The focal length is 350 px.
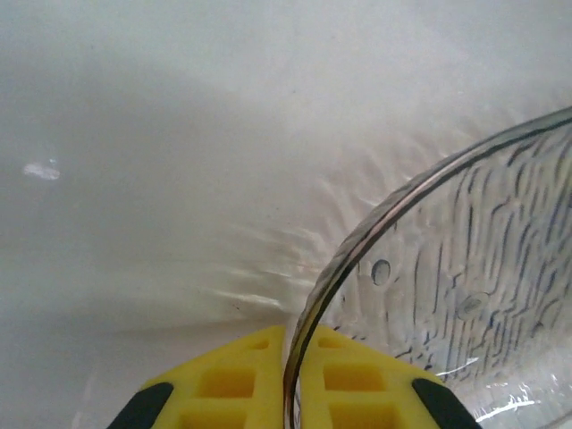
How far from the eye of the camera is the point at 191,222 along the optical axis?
0.071 m

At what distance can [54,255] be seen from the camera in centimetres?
6.7

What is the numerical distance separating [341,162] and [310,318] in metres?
0.044

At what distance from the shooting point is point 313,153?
0.232ft

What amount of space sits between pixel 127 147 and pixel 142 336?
4.6cm

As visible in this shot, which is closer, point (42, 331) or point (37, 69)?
point (37, 69)

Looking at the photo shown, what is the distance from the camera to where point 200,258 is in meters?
0.076

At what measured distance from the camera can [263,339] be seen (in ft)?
0.270

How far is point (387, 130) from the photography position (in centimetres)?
7.2

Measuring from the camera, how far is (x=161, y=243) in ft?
0.236

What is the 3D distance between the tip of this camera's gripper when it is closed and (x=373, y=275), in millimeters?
28

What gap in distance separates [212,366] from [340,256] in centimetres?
3.9

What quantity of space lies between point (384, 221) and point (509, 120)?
3.6cm

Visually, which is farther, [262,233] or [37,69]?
[262,233]

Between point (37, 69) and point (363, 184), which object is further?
point (363, 184)

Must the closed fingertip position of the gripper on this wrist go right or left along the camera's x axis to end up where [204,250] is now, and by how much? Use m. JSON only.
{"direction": "left", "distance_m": 0.019}

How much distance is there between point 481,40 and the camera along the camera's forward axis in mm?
68

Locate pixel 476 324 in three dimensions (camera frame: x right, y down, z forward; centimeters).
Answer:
(6.4, 3.7, 11.7)

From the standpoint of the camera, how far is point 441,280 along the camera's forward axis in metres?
0.103

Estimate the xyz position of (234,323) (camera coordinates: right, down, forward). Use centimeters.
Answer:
(-1.3, 2.8, 8.8)

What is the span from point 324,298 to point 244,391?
3.3 centimetres

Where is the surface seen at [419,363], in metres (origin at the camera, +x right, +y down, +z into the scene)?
(0.044, 0.049, 0.115)

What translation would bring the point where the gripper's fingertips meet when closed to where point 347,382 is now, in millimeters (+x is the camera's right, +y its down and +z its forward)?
(11, -1, -23)
